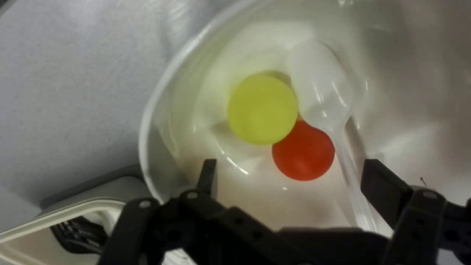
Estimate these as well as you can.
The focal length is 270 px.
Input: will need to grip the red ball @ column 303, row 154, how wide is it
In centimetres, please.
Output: 3.7 cm
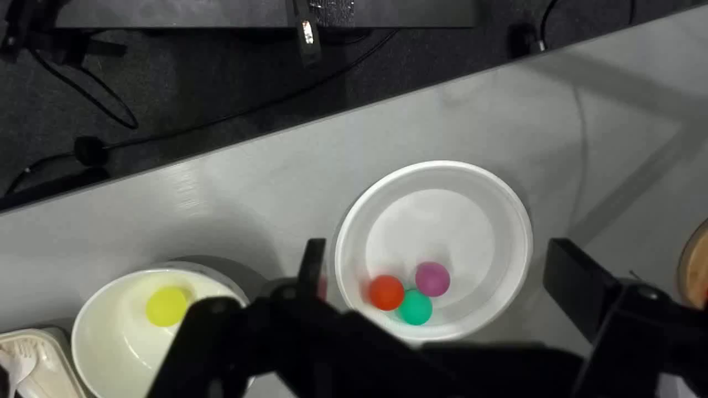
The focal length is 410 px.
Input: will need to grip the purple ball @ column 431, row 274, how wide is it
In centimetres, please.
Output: 3.8 cm
